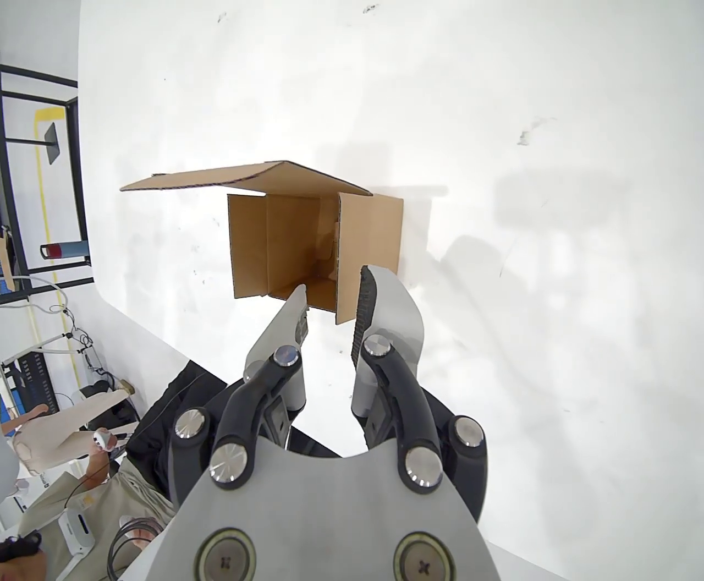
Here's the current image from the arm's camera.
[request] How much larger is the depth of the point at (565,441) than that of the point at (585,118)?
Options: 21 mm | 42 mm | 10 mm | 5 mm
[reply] 42 mm
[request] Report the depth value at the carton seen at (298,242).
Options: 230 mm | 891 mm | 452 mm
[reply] 230 mm
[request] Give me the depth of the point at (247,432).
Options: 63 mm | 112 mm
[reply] 63 mm
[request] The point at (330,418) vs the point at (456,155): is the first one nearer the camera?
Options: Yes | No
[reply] No
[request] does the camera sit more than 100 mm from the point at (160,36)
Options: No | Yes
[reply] Yes
